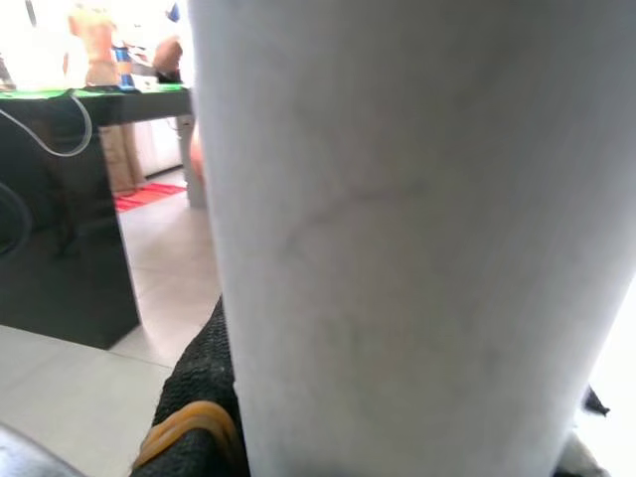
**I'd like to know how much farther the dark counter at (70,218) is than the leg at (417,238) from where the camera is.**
The front-to-back separation from the leg at (417,238) back to the dark counter at (70,218) is 36.3 inches.

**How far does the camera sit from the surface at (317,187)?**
From where the picture was taken, the surface at (317,187) is about 1.9 inches away.

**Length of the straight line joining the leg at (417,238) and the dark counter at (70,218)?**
Measured point to point, the leg at (417,238) and the dark counter at (70,218) are 43.5 inches apart.

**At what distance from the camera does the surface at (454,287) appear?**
In this image, the depth of the surface at (454,287) is roughly 1.9 inches.

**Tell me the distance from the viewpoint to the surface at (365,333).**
In camera coordinates, the surface at (365,333) has a depth of 2.1 inches.

